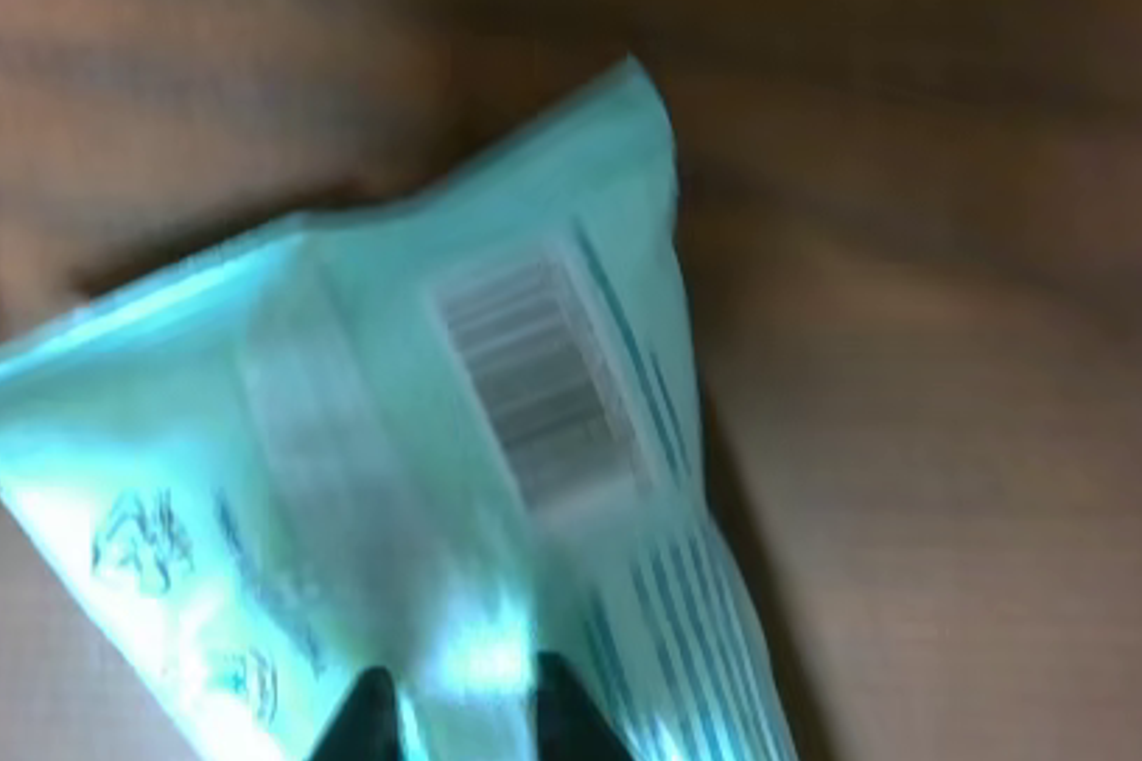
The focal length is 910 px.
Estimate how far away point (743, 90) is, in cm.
10.3
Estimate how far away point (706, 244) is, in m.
0.109
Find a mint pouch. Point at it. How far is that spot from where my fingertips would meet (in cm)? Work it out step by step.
Where the fingertips would meet: at (437, 738), depth: about 9.5 cm
Mint pouch: at (340, 454), depth: about 10.3 cm
Ahead = object depth - fingertip depth = 10.3 - 9.5 = 0.8 cm
Right of the fingertips: about -1.1 cm
Down from the fingertips: about -2.9 cm
Total distance = sqrt(ahead^2 + right^2 + down^2) = sqrt(0.8^2 + (-1.1)^2 + (-2.9)^2) = 3.2 cm
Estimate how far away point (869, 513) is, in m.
0.117
